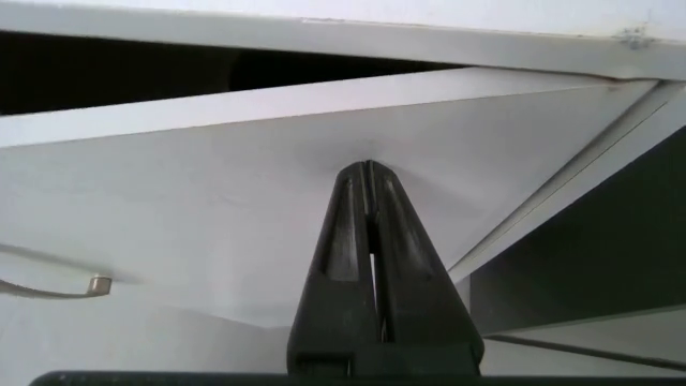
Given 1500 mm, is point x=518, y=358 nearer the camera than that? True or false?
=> True
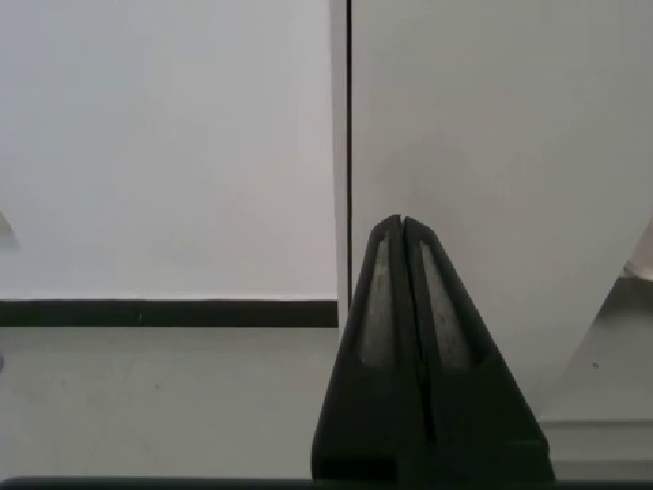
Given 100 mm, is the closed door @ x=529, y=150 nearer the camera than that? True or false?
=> False
